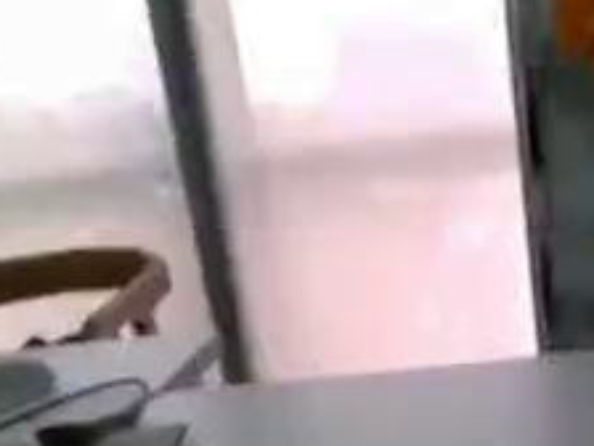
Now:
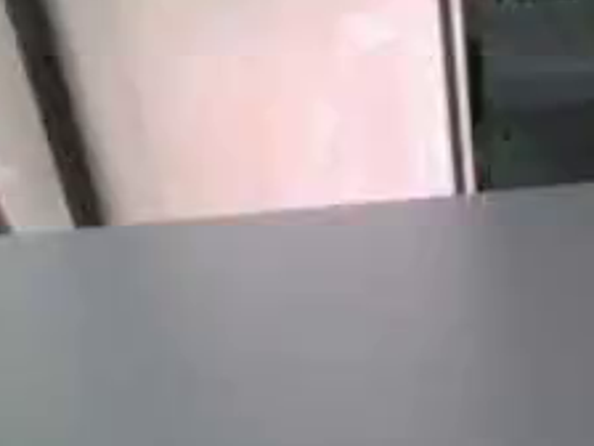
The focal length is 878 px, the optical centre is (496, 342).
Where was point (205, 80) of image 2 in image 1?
[340, 285]
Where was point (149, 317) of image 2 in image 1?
[342, 425]
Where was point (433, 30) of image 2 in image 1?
[523, 241]
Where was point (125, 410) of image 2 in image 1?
out of view
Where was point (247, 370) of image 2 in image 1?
out of view
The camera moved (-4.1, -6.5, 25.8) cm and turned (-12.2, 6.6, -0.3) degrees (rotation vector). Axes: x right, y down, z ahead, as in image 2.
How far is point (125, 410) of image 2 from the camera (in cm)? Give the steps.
Same point in image 1: out of view, so can't triangulate
Estimated depth ≈ 29.9 cm
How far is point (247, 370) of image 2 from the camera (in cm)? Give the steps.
Same point in image 1: out of view, so can't triangulate
Estimated depth ≈ 31.9 cm
